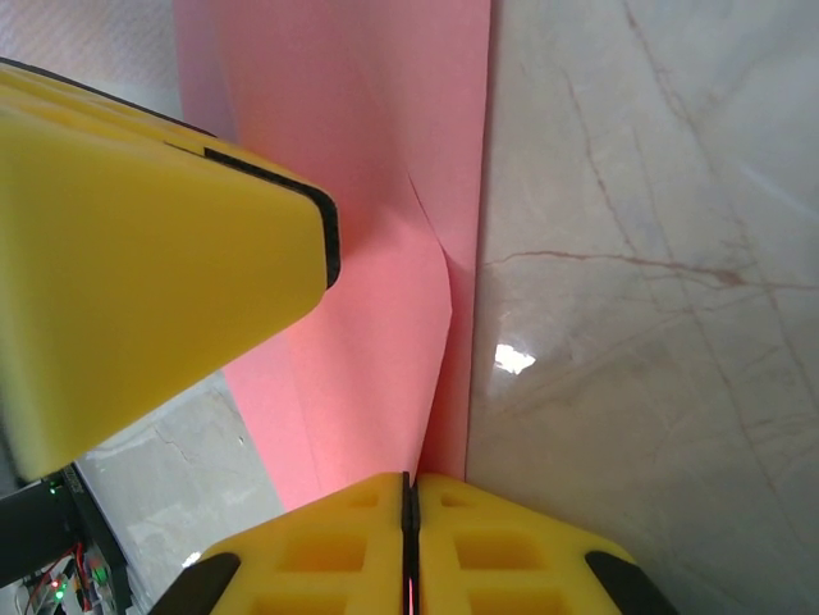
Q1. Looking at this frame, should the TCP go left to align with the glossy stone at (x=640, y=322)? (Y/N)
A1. N.

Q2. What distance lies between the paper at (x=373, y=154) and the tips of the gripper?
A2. 6.2 cm.

